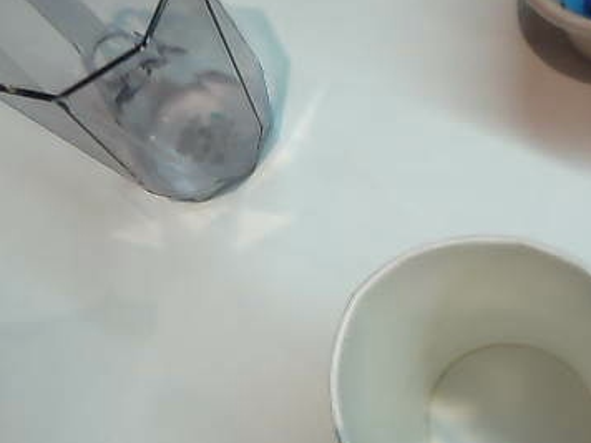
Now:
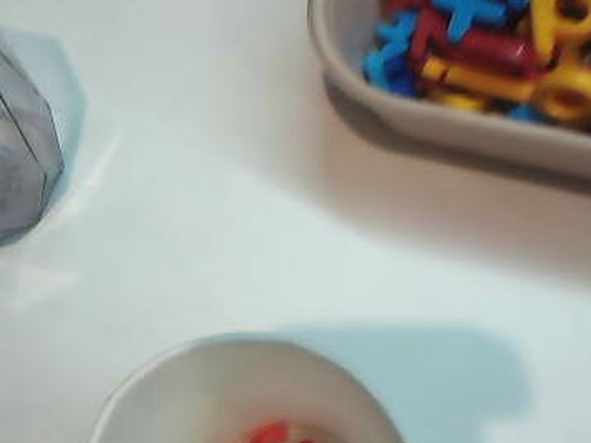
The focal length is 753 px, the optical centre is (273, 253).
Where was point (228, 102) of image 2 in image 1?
[424, 51]
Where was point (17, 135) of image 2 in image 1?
[241, 96]
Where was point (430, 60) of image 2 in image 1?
out of view
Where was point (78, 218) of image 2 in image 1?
[290, 167]
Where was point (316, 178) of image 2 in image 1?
[514, 116]
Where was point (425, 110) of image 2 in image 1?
out of view
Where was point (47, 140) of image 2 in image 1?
[262, 99]
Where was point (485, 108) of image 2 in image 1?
out of view
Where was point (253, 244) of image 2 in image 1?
[454, 182]
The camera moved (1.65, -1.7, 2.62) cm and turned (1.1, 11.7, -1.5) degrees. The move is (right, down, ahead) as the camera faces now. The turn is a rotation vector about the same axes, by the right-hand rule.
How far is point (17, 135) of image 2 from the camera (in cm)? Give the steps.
Match in image 1: (241, 96)
Lens distortion: small
Corrected for the turn = (241, 96) rotated by (-1.1, -11.7, 1.5) degrees = (88, 104)
Shift in x = 88 − 17 = 71 px
Pixels from centre = 88 − 273 = -185 px
Depth = (focal length × move right − pixels from centre × move ahead) ÷ shift = (753 × 1.65 − (-185) × 2.62) ÷ 71 = (1242.45 − (-484.7)) ÷ 71 = 1727.15 ÷ 71 = 24.3 cm
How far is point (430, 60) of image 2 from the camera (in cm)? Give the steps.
Match in image 1: out of view, so can't triangulate
Depth ≈ 26.3 cm
